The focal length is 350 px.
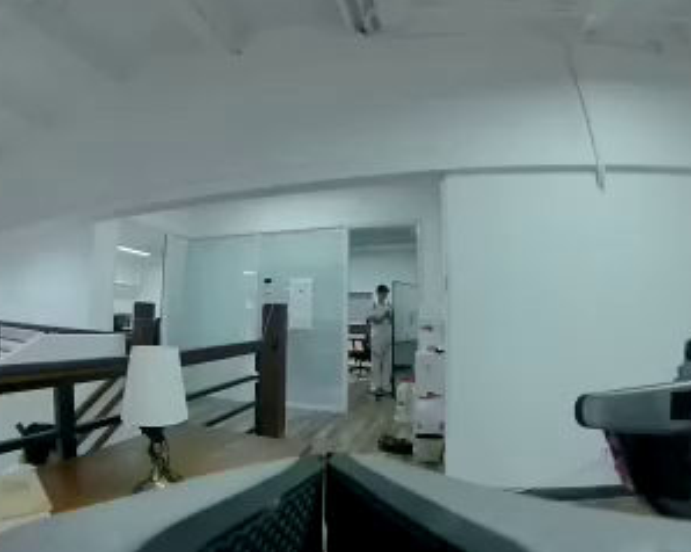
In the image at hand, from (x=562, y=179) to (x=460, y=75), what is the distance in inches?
41.21

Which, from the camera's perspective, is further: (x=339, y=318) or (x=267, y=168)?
(x=339, y=318)

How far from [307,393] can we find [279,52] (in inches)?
153.80

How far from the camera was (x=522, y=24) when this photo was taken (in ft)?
7.188

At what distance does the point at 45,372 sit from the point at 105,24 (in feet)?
10.309

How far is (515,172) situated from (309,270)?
9.667 ft

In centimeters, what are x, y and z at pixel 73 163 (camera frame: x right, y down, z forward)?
(-307.6, -130.6, 326.7)

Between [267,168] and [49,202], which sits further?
[49,202]

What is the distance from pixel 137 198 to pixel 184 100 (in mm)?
1020

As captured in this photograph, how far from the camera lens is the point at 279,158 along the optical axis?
8.565 feet

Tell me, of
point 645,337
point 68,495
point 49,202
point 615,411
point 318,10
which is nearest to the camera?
point 615,411

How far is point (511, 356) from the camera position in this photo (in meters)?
2.115

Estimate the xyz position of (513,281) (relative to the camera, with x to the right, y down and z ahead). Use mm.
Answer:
(1093, 33, 2160)

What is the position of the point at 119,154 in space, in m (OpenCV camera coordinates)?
(-2.281, -1.256, 3.079)

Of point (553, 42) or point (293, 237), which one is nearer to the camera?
point (553, 42)

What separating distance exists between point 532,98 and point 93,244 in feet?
14.451

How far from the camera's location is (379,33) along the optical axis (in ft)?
8.284

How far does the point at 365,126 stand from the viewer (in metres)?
2.464

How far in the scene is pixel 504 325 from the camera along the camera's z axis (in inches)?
84.55

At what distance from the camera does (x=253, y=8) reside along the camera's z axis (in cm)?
246.5

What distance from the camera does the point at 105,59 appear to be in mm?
2761

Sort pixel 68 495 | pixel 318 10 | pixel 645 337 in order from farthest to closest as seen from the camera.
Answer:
pixel 318 10, pixel 645 337, pixel 68 495

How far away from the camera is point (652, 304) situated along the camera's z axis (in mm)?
1892
